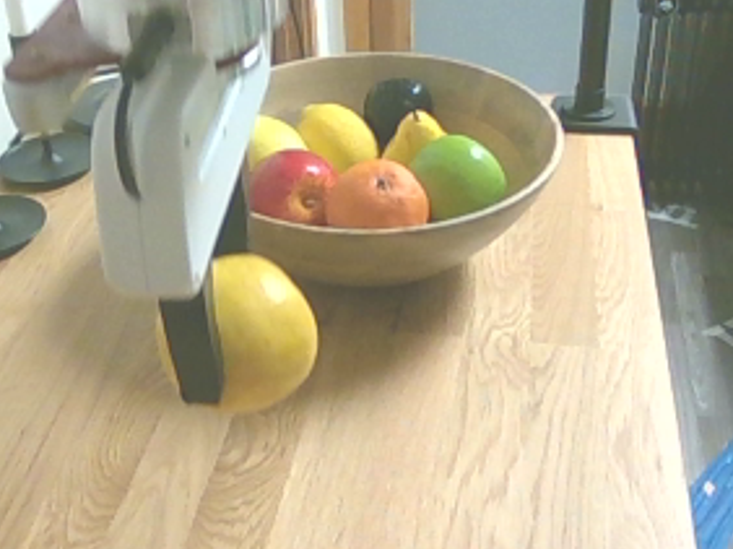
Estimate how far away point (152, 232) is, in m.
0.38
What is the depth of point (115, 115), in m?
0.35
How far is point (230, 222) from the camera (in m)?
0.53
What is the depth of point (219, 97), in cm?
44.1
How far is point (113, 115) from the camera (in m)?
0.37
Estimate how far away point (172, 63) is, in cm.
40.1
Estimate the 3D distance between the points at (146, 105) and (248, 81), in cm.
12.6
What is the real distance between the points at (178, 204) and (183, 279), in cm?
3.3
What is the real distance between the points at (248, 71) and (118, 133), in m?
0.15
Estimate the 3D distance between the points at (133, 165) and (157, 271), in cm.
4.7
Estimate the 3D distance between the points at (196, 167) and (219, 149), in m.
0.04
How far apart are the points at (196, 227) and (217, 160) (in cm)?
4.4
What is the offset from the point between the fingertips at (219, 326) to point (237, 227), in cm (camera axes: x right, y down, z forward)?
0.9, -5.0, 0.7
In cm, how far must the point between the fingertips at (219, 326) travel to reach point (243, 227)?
5.2
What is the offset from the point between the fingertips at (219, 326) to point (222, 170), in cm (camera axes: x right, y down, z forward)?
0.7, -7.9, -9.1
